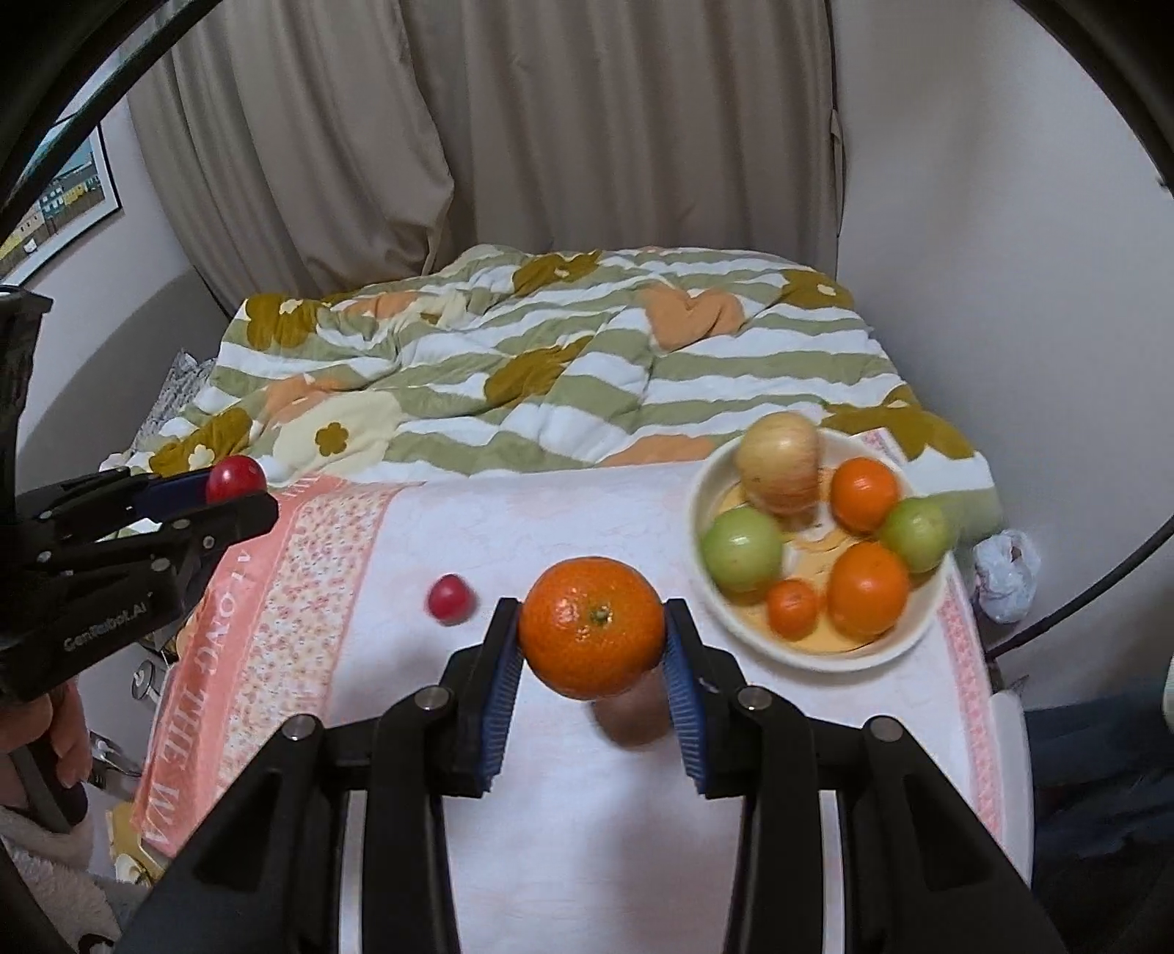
Not the length, the width: how wide is the dimpled orange mandarin?
(A) 62mm
(B) 19mm
(C) 113mm
(D) 34mm
=> (D)
Identify the one closer to the camera: the small red fruit or the white fruit bowl.
(A) the white fruit bowl
(B) the small red fruit
=> (A)
How long would a straight line from the small red fruit at (448, 599) to the white fruit bowl at (825, 663) be?
(A) 243mm
(B) 424mm
=> (A)
Let me know the depth of the dimpled orange mandarin.
(A) 54mm
(B) 96mm
=> (B)
